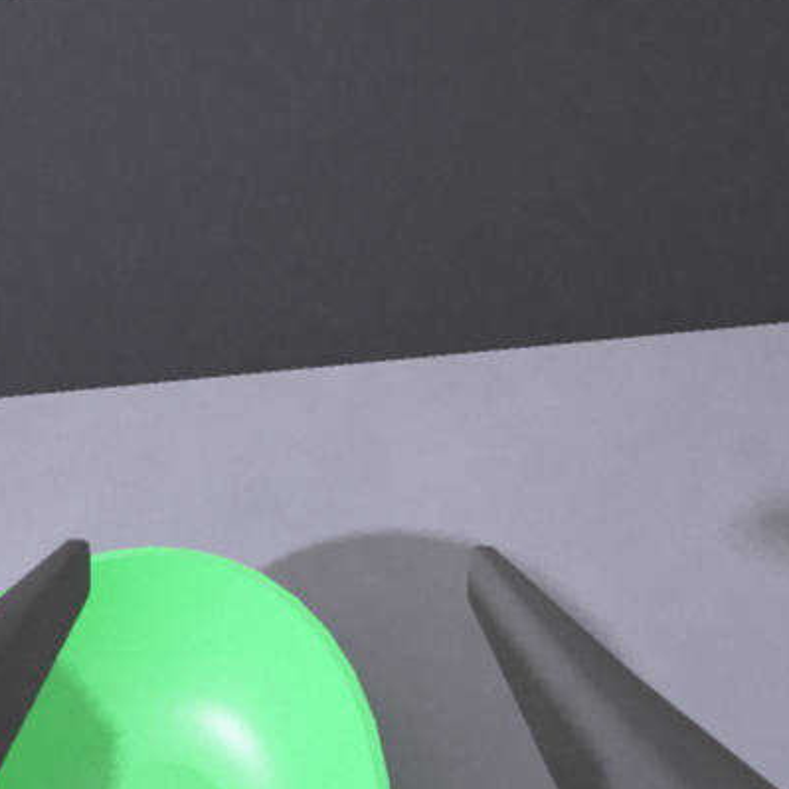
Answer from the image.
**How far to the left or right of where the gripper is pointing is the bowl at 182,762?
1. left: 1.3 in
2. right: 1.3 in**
1

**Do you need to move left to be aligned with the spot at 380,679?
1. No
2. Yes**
1

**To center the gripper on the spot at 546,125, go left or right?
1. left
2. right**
2

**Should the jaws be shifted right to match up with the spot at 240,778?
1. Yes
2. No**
2

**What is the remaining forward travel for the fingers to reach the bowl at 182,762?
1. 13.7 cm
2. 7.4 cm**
2

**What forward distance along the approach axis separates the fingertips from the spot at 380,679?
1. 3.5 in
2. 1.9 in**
1

